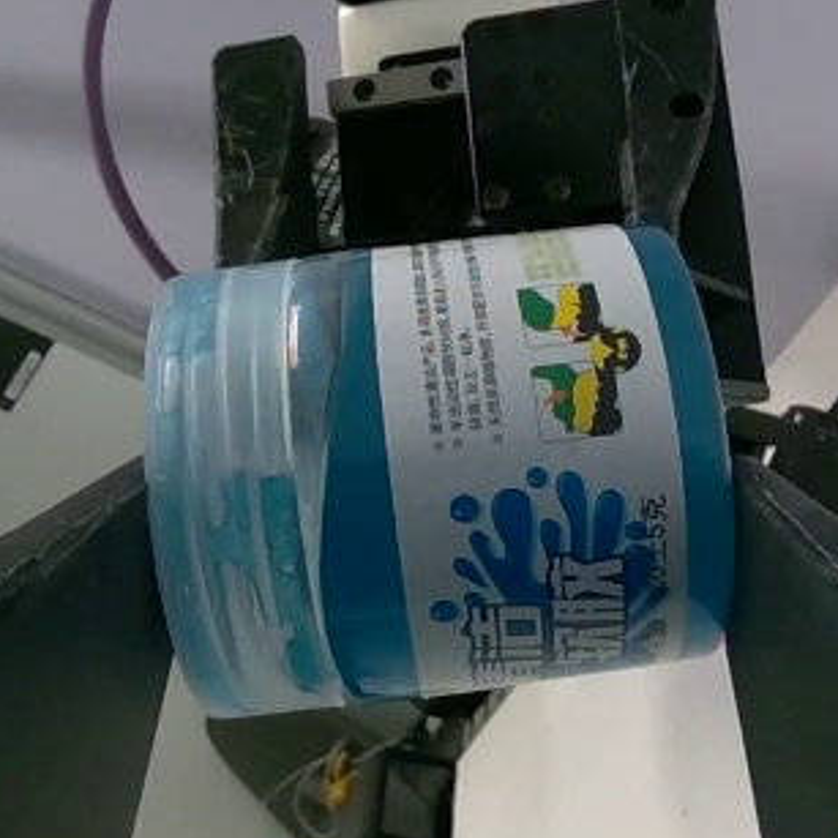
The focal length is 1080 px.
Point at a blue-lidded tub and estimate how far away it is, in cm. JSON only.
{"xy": [438, 470], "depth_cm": 12.8}
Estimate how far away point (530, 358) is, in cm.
13.2
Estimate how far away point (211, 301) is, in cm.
13.6
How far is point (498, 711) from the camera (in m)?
1.013
